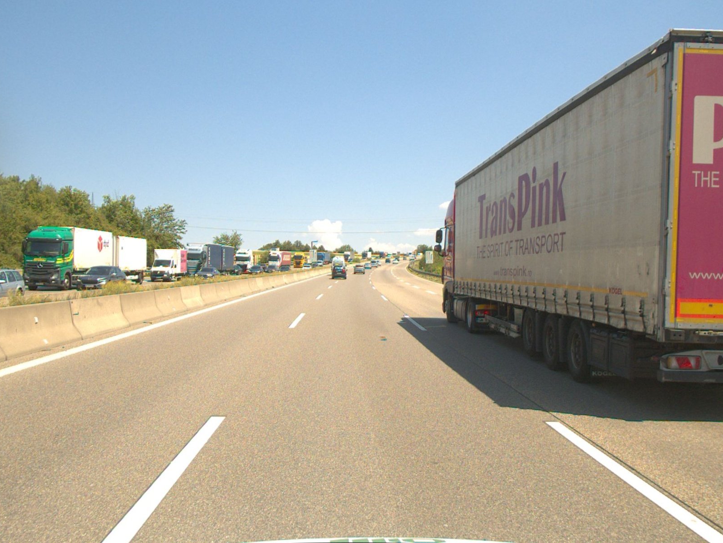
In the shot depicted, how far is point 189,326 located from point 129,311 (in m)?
1.71

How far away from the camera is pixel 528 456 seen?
6.23 m

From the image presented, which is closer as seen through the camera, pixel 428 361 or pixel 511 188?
pixel 428 361

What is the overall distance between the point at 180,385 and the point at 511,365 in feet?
18.2

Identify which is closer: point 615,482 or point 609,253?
point 615,482

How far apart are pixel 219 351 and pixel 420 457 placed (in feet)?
26.3

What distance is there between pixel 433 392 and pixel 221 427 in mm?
3126

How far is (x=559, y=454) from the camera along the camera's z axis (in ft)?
20.8

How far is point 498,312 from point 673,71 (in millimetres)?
10024

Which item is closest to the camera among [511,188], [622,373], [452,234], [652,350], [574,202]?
[652,350]

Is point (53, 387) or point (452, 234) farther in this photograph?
point (452, 234)

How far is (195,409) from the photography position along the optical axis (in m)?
8.00

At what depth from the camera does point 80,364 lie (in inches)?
451

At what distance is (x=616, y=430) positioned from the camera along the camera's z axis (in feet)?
24.0

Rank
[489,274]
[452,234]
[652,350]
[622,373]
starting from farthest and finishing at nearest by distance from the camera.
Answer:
[452,234] → [489,274] → [622,373] → [652,350]

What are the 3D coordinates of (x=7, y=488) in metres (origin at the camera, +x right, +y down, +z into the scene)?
(-2.47, 1.44, 5.07)

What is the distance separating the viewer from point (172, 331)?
57.9 ft

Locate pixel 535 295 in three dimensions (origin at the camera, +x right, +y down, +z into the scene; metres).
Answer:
(3.05, 0.39, 12.84)

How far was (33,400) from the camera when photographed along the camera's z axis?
8358 millimetres

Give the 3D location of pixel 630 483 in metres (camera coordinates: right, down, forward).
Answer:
(1.99, 1.49, 5.43)

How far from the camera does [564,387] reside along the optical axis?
10.1 m

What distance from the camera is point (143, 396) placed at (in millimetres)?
8734

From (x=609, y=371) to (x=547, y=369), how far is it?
2.24m
